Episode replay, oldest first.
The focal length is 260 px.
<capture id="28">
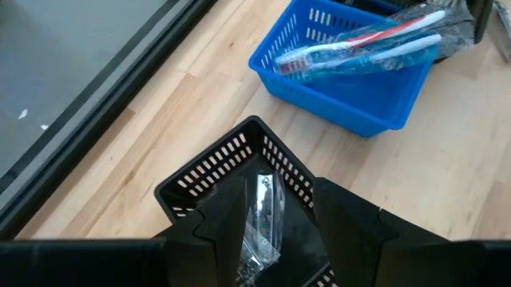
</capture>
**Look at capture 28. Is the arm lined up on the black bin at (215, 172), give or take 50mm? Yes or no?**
no

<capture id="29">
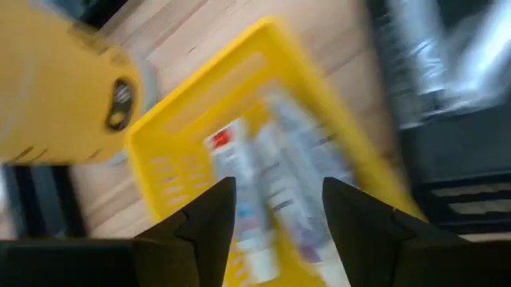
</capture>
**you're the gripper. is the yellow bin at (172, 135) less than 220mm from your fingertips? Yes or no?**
yes

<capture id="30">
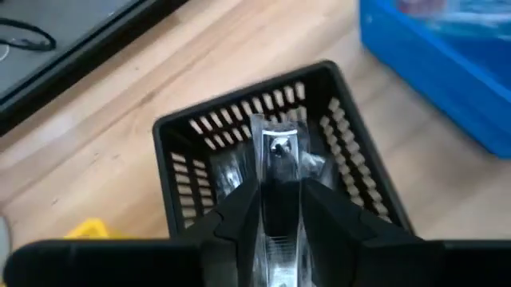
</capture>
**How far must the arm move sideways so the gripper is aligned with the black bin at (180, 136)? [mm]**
The left-right offset of the black bin at (180, 136) with respect to the end effector is 59mm left.

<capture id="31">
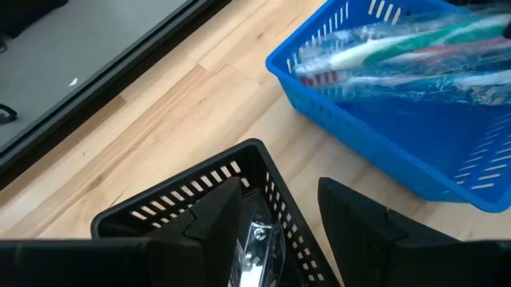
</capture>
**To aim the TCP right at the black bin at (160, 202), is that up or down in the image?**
In the gripper's camera frame, the direction toward the black bin at (160, 202) is down.

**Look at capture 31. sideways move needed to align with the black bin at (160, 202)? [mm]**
The TCP must translate sideways to align with the black bin at (160, 202), by 72mm left.

